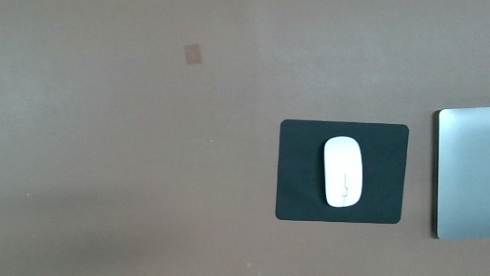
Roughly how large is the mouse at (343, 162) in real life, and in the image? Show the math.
Physical size ≈ 11.1 cm
Edge pixels: (343, 136), (343, 206)
Size in pixels = 206 - 136 = 70 px
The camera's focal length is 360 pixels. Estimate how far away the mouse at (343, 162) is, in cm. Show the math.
Depth = focal length * physical size / size in pixels = 360 * 11.1 / 70 = 57.1 cm
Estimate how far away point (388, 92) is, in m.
0.568
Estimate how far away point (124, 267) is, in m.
0.592
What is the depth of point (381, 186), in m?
0.584
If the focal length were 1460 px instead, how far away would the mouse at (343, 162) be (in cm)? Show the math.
Depth = focal length * physical size / size in pixels = 1460 * 11.1 / 70 = 231.5 cm
